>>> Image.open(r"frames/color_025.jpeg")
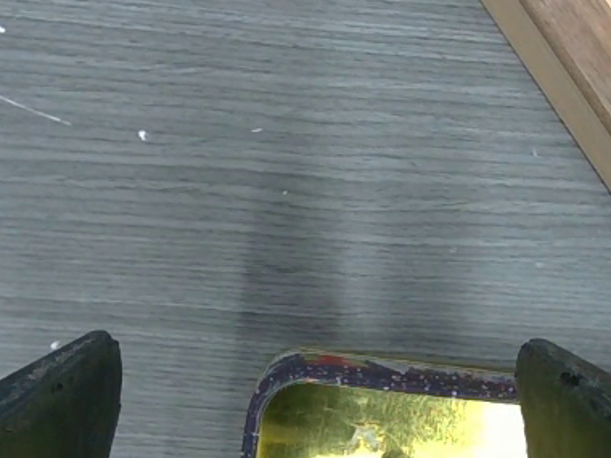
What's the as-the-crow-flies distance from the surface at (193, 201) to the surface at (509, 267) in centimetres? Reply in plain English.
The vector from the surface at (193, 201) to the surface at (509, 267) has a length of 10.5 centimetres.

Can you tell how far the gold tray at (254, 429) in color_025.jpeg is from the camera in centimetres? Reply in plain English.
The gold tray at (254, 429) in color_025.jpeg appears at a camera distance of 18.4 centimetres.

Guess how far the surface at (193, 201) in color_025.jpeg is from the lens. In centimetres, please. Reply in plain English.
From the lens, the surface at (193, 201) in color_025.jpeg is about 22.5 centimetres away.

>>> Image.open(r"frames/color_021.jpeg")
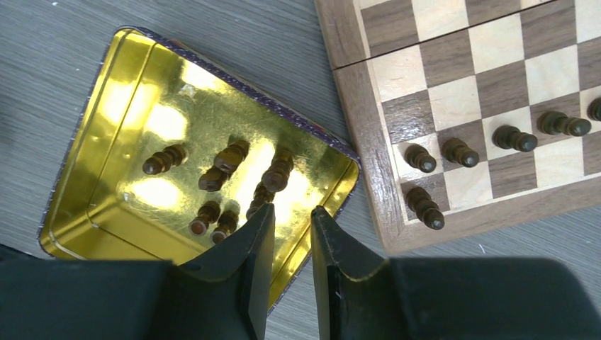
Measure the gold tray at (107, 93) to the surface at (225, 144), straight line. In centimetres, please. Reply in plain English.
The Euclidean distance from the gold tray at (107, 93) to the surface at (225, 144) measures 8.3 centimetres.

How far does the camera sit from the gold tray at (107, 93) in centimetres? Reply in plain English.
Looking through the camera, the gold tray at (107, 93) is about 19.5 centimetres away.

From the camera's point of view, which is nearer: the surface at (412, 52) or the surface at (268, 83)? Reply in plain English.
In the depth comparison of the surface at (412, 52) and the surface at (268, 83), the closer one is the surface at (412, 52).

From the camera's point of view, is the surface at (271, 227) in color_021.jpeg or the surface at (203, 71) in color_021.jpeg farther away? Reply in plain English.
From the camera's viewpoint, the farther of the surface at (203, 71) in color_021.jpeg and the surface at (271, 227) in color_021.jpeg is the surface at (203, 71) in color_021.jpeg.

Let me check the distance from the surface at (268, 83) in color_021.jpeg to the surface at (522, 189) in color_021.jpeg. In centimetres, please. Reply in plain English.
The distance separating the surface at (268, 83) in color_021.jpeg and the surface at (522, 189) in color_021.jpeg is roughly 19.7 centimetres.

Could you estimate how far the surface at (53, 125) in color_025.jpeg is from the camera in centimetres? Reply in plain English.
Seen from the camera, the surface at (53, 125) in color_025.jpeg lies at a depth of 22.4 centimetres.

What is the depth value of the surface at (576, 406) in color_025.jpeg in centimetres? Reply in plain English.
Measured from the camera, the surface at (576, 406) in color_025.jpeg is 10.8 centimetres away.

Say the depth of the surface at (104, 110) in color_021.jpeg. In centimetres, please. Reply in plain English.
The estimated depth of the surface at (104, 110) in color_021.jpeg from the camera is 20.4 centimetres.

